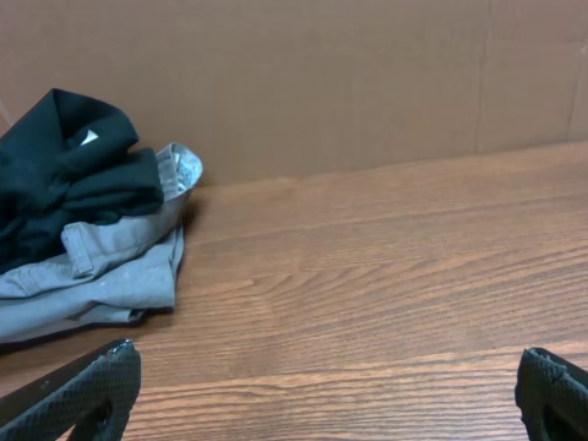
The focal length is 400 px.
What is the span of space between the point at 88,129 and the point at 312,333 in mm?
351

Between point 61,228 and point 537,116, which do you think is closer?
point 61,228

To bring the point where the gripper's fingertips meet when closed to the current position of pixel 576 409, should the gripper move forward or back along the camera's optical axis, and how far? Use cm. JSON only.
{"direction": "back", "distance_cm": 2.6}

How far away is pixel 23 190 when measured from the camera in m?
0.359

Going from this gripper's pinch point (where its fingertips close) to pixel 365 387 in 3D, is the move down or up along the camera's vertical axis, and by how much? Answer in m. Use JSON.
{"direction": "down", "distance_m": 0.084}

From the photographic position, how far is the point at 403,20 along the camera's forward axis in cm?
49.8

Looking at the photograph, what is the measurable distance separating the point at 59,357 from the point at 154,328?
80 millimetres

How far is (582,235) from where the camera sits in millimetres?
376

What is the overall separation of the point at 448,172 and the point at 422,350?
1.090ft

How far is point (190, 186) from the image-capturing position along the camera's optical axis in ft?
1.596

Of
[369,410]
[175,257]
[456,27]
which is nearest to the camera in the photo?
[369,410]

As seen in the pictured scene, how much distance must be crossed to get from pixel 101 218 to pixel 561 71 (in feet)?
2.009

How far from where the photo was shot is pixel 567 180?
1.555ft

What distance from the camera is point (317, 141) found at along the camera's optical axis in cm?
58.8

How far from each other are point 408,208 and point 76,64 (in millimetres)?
466

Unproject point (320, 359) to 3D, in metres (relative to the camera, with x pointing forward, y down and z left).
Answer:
(0.305, 0.107, -0.021)

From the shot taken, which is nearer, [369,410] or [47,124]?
[369,410]

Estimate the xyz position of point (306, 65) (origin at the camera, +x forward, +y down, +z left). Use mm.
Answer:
(531, -207, -18)

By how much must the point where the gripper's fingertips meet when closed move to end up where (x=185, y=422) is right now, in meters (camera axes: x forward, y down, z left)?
(0.185, 0.105, 0.082)

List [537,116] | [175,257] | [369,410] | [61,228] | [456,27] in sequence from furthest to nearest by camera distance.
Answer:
[537,116] > [456,27] > [175,257] > [61,228] > [369,410]

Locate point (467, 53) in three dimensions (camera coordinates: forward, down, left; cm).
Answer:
(51.6, -22.6, -23.5)

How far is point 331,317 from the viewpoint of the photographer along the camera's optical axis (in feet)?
1.122

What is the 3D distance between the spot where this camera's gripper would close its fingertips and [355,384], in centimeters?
20.6

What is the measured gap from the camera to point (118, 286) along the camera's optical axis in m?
0.358

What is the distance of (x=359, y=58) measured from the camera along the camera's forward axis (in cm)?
52.4

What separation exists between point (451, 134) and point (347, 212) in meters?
0.222
